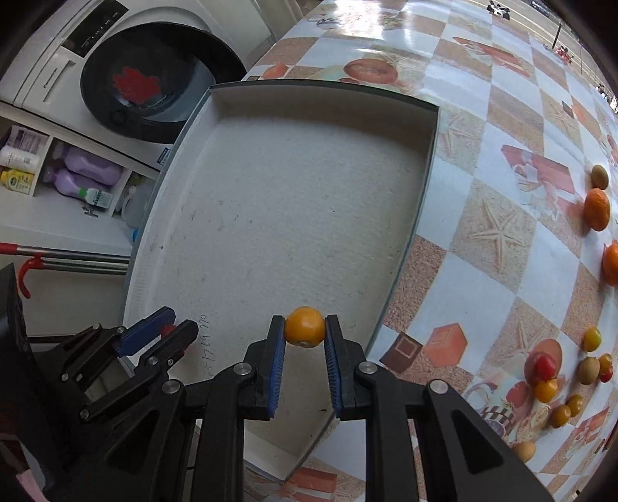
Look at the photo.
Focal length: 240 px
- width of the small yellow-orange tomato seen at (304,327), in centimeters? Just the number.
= 2
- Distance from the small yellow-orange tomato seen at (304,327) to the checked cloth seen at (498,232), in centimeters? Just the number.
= 15
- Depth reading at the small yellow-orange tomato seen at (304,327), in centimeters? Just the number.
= 11
